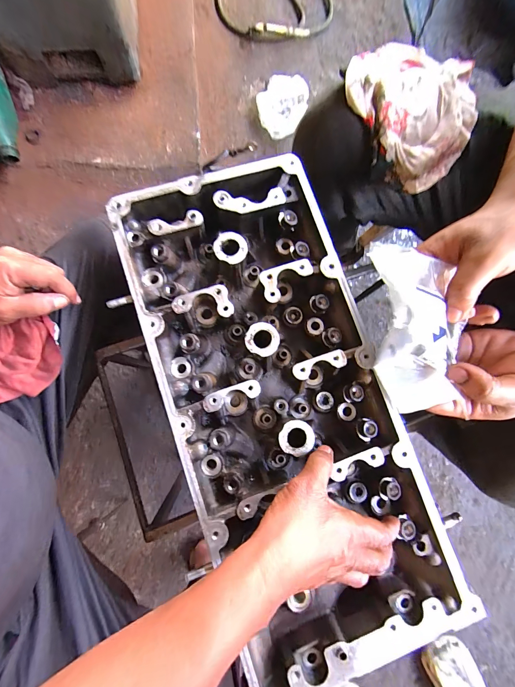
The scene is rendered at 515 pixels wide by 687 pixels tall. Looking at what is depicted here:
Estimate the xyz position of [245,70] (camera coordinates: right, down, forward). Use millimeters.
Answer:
(-39, -911, 1030)

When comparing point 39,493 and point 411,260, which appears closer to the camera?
point 411,260

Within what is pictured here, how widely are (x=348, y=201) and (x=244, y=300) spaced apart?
0.200 meters

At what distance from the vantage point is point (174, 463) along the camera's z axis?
788 mm

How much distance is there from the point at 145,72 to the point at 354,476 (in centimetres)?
121.4

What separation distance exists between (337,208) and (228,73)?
98.6cm

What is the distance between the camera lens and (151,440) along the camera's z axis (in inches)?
30.11

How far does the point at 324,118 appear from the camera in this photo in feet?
1.216

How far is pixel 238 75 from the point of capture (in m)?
1.040

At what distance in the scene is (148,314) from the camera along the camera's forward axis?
1.031 ft

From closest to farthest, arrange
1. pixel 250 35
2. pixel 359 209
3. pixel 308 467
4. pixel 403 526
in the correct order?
pixel 308 467 → pixel 403 526 → pixel 359 209 → pixel 250 35

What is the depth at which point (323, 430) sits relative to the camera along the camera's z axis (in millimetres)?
356

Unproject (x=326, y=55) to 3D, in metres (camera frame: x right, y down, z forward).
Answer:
(0.264, -1.095, 1.177)

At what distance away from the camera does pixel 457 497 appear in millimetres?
827

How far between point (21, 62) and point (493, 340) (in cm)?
120.6

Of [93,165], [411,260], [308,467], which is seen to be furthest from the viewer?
[93,165]

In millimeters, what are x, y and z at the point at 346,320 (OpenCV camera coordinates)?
(103, -26, 357)

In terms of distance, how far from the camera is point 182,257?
375 mm

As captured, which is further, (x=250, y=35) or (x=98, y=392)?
(x=250, y=35)

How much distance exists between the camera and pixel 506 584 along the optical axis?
0.798 metres

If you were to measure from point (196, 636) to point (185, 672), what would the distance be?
0.053ft

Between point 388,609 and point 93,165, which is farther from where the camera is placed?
point 93,165

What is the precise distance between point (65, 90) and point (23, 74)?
94 mm
